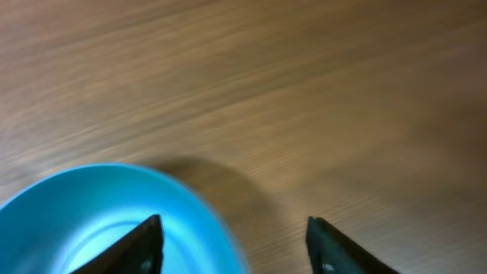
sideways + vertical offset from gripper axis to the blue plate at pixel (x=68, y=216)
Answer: Aligning the claw with the blue plate at pixel (x=68, y=216) in the tool frame takes 137 mm to the left and 68 mm down.
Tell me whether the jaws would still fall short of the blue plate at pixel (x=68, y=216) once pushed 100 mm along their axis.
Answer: no
